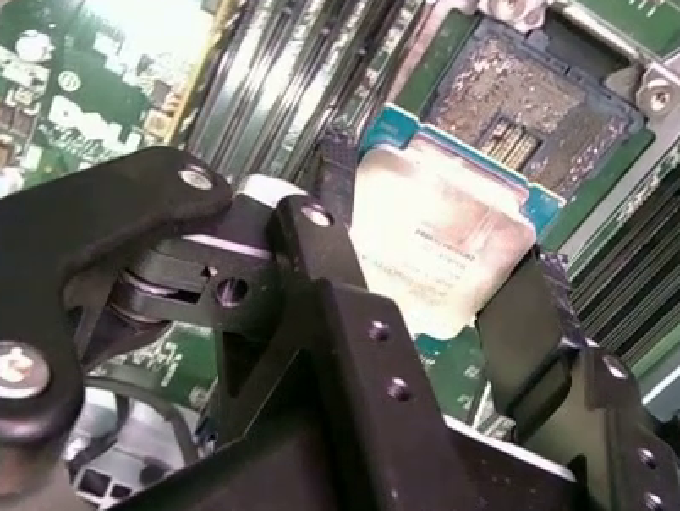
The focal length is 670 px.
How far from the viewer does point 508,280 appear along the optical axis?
0.498 ft

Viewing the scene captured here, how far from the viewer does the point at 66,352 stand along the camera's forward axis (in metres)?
0.07

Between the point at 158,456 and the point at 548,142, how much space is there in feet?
0.68

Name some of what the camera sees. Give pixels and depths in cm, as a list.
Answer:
- cpu (442, 234): 14.6 cm

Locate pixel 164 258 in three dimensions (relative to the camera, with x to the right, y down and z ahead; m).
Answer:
(-0.025, 0.000, 0.100)

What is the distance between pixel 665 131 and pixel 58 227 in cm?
15.5

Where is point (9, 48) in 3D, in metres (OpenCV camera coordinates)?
(-0.086, -0.054, 0.180)

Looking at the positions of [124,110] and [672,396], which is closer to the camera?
[124,110]

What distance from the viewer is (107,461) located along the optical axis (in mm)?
286

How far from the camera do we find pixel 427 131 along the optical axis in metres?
0.14

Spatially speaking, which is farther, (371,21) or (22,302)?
(371,21)

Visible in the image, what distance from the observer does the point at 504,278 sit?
0.15 metres

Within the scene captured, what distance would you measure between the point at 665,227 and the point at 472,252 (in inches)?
3.10

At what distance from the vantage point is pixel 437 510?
63 mm

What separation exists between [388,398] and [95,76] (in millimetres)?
143

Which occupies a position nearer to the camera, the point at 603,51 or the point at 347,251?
the point at 347,251

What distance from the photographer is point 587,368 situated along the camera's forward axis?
0.376 ft

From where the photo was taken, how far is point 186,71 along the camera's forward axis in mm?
180
